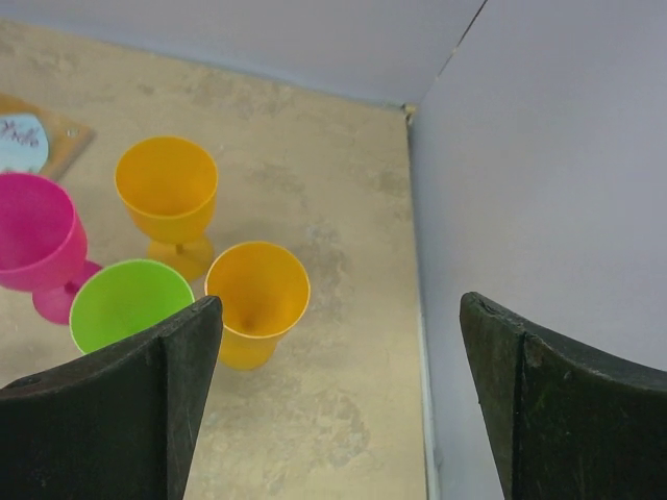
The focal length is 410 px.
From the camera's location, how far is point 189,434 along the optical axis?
115 millimetres

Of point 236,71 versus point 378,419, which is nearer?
point 378,419

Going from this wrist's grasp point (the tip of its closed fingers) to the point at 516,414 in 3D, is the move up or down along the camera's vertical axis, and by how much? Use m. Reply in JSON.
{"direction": "down", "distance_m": 0.023}

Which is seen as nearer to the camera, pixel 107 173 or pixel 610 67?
pixel 610 67

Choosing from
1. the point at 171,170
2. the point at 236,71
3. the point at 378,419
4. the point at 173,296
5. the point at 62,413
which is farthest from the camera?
the point at 236,71

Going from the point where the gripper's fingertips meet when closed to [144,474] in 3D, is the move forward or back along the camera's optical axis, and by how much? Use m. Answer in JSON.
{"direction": "back", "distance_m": 0.060}

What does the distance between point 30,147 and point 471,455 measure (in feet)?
2.036

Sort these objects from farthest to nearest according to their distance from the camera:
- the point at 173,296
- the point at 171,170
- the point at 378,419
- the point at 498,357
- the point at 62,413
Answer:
the point at 378,419, the point at 171,170, the point at 173,296, the point at 498,357, the point at 62,413

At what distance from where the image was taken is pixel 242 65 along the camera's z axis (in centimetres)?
63.8

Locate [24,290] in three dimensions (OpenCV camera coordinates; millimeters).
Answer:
(-250, 27, 320)

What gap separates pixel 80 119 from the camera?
0.525 meters

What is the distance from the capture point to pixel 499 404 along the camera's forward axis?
4.36 inches

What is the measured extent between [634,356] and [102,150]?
599mm

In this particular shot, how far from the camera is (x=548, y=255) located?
383 millimetres

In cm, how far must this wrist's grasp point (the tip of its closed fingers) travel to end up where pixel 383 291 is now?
40.6

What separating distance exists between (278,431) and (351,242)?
0.257 meters

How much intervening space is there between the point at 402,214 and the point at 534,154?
221mm

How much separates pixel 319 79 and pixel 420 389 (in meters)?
0.500

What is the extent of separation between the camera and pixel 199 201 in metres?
0.416

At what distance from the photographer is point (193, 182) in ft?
1.314

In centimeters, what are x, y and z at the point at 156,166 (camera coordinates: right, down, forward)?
(-17.0, -8.3, 37.7)

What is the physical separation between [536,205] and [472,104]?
21.3 centimetres

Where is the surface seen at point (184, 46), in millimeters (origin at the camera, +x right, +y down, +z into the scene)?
(-234, -315, 610)

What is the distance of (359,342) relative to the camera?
51.1 centimetres

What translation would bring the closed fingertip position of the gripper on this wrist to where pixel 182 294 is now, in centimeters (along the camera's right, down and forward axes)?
(-12.6, 1.5, 17.9)

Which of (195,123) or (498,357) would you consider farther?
(195,123)

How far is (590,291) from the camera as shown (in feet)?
1.095
